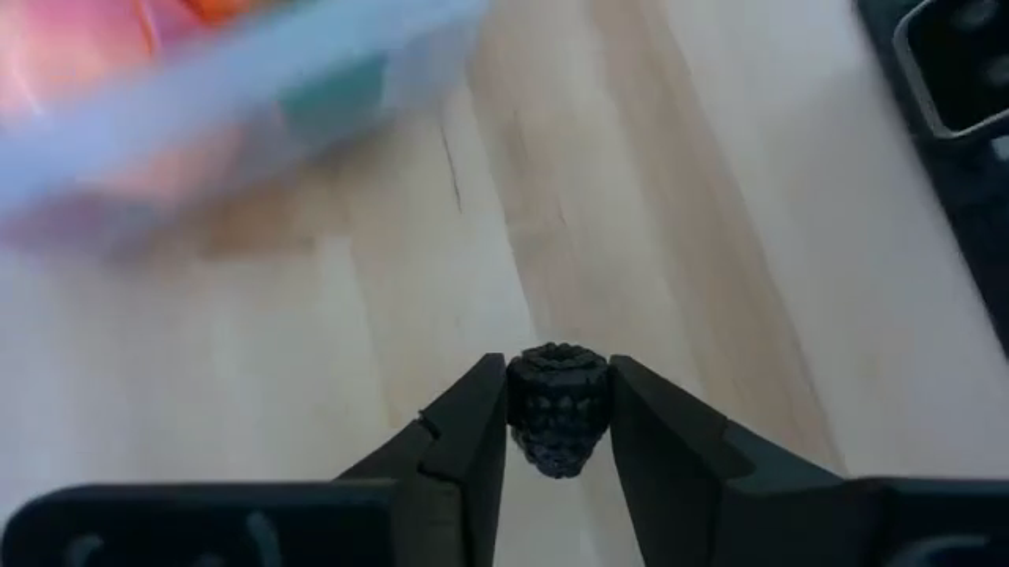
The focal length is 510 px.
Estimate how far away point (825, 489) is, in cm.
4.3
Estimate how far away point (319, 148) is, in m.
0.155
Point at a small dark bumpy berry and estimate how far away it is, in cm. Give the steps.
Position in the image: (558, 375)
Edges: (557, 345), (563, 477)
Span in pixels = √((563 − 557)² + (477 − 345)²) = 132 px
Physical span ≈ 2.7 cm
Distance from the camera = focal length × physical span / span in pixels = 510 × 2.7 / 132 = 10.4 cm
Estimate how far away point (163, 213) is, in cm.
14.7
